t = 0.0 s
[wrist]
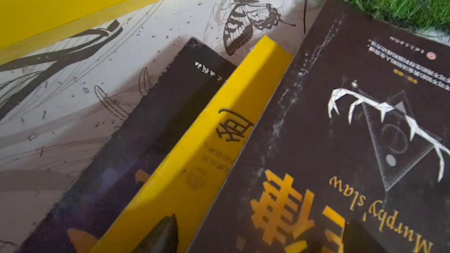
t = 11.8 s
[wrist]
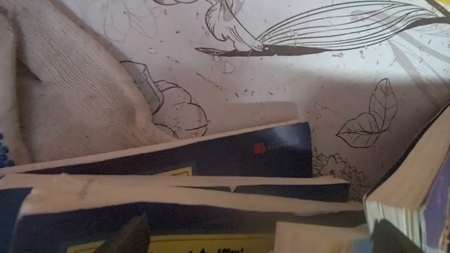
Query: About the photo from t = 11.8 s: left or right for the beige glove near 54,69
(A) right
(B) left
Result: (B) left
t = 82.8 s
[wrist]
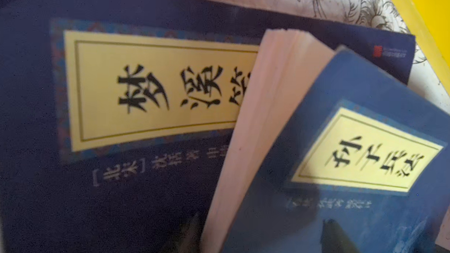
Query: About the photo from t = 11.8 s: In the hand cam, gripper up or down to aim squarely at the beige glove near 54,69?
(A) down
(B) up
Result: (B) up
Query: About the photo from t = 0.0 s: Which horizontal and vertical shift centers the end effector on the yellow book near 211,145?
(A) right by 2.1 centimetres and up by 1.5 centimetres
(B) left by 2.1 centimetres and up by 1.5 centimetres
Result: (B) left by 2.1 centimetres and up by 1.5 centimetres
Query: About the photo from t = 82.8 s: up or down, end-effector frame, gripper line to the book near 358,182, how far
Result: Up by 0.9 centimetres.
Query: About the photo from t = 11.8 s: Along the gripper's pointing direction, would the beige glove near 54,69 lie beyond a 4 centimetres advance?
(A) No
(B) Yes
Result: (B) Yes
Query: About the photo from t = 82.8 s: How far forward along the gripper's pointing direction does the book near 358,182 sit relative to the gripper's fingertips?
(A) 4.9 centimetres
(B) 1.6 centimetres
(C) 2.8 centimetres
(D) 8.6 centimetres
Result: (B) 1.6 centimetres
